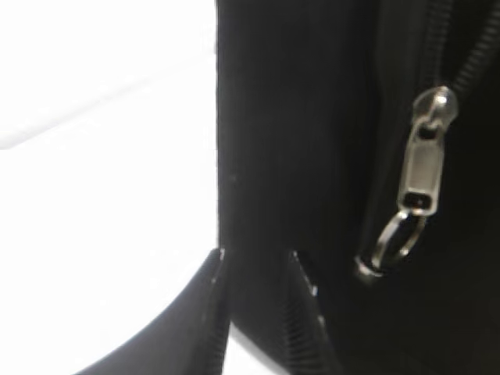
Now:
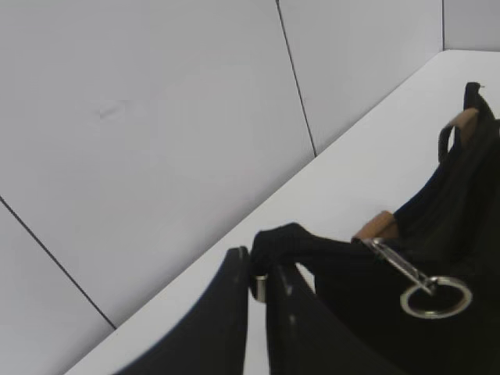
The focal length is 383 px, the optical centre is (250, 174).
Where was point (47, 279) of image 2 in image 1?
out of view
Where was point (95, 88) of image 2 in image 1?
out of view
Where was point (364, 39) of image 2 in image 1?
out of view
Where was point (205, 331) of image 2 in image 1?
on the gripper
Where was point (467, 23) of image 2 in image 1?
out of view
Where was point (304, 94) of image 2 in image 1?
out of view
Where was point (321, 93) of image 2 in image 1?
out of view
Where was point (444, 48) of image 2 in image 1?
out of view
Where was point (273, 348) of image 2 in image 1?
on the gripper
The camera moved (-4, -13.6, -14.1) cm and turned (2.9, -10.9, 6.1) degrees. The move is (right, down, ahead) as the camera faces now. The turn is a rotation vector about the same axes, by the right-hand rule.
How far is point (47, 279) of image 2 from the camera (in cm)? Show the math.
Same point in image 1: out of view, so can't triangulate
Depth by eye ≈ 44.2 cm
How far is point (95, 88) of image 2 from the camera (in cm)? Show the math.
Same point in image 1: out of view, so can't triangulate
Depth by eye ≈ 42.1 cm
